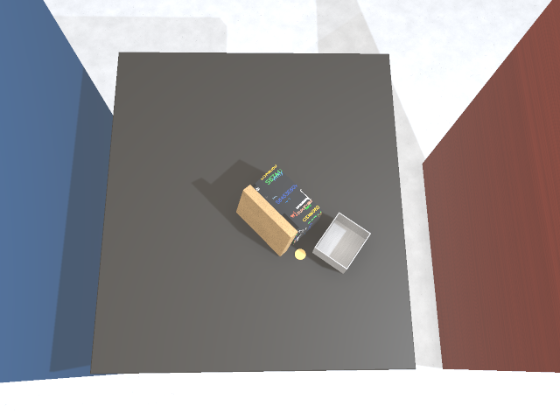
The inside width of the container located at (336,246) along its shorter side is 7 cm.
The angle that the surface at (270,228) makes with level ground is 75 degrees.
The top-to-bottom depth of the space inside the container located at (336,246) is 5 cm.
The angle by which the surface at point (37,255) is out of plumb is 0 degrees.
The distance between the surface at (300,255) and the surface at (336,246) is 8 cm.
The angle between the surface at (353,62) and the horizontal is 0 degrees.
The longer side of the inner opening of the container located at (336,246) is 8 cm.
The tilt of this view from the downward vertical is 17 degrees.
